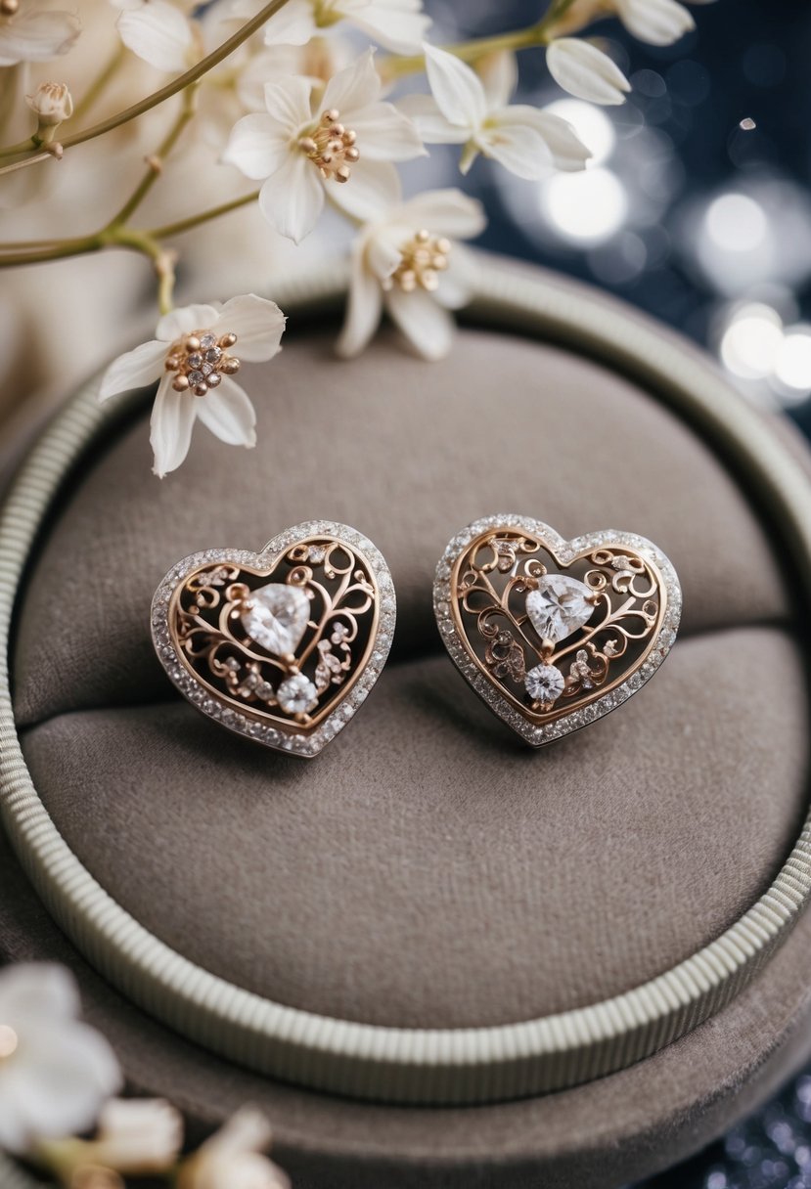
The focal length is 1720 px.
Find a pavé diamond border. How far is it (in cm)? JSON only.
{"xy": [563, 557], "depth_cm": 10.8}
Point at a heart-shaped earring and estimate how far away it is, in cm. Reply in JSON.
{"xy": [553, 620], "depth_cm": 10.6}
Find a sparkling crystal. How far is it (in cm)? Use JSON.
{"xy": [276, 617], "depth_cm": 10.5}
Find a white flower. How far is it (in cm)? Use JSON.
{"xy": [323, 148], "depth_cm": 10.0}
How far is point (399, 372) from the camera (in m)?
0.120
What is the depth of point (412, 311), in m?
0.119
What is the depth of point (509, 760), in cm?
10.7
